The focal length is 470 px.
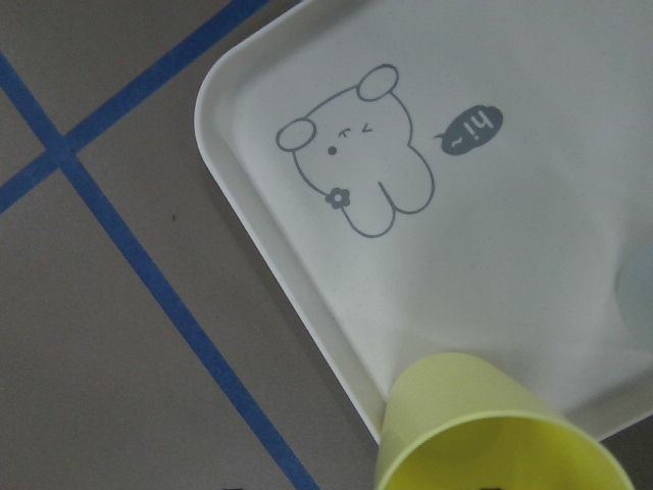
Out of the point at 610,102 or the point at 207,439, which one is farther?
the point at 207,439

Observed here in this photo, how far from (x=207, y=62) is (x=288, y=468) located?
189 millimetres

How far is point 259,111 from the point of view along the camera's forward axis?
20.7 cm

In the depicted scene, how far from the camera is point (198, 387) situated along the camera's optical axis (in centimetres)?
22.4

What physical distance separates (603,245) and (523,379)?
0.067 m

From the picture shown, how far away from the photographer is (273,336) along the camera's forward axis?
21.8 cm

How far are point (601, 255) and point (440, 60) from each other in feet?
0.354

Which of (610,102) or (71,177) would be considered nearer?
(610,102)

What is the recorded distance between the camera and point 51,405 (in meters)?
0.230

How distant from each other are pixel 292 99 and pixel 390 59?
0.045 metres

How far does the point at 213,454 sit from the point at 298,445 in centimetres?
4.1

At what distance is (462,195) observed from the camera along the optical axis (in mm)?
205

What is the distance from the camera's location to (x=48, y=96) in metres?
0.214

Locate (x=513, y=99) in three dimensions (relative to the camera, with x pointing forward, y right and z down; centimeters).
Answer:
(19.9, 7.8, -6.2)

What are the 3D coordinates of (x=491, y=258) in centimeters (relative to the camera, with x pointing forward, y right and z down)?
(20.7, 7.2, 0.5)

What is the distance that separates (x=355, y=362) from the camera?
0.214 m

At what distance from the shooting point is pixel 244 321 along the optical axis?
219mm

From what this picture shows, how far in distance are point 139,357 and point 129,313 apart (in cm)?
2.1

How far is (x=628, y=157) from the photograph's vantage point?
0.198 metres

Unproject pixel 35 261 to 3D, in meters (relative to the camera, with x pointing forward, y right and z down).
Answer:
(0.223, -0.137, 0.007)
